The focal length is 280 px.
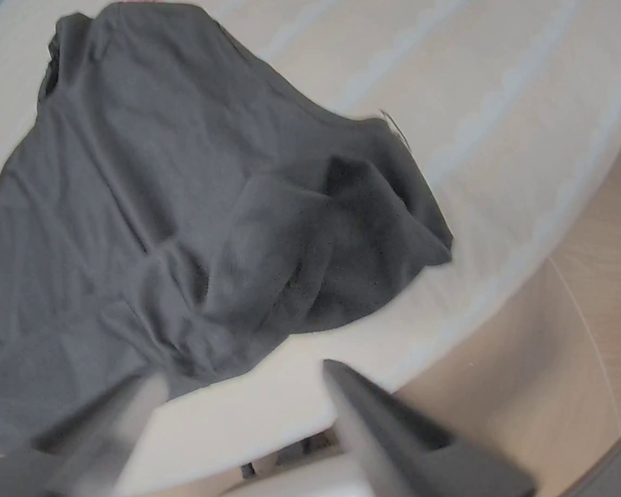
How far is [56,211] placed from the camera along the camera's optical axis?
18.9cm

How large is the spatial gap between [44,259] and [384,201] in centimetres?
28.6

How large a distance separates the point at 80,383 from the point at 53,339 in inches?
1.96

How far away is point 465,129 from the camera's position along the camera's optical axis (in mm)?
165

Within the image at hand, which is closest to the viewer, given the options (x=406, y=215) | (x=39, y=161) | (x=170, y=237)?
(x=406, y=215)

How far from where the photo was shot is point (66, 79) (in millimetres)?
199

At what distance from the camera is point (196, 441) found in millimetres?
164

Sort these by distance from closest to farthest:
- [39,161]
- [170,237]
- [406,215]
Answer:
1. [406,215]
2. [170,237]
3. [39,161]

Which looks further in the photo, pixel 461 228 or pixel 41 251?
pixel 41 251

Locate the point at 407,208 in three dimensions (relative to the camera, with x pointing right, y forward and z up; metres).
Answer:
(0.054, 0.158, 0.021)

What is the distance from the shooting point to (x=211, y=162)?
177mm

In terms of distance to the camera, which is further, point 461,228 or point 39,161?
point 39,161

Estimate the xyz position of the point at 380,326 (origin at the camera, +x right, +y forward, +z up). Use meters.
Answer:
(0.041, 0.162, -0.044)

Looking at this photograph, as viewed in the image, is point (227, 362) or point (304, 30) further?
point (304, 30)

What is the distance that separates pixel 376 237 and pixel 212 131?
13.0 centimetres

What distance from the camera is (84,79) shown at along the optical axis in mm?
195

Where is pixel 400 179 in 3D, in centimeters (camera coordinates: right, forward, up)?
(5.3, 16.0, 3.8)

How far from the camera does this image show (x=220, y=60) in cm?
18.4

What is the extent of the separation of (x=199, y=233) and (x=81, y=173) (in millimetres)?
144

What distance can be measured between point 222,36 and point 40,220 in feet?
0.811

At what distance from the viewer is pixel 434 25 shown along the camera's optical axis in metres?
0.173

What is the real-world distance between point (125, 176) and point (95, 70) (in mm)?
153

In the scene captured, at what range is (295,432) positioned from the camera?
16.6 centimetres
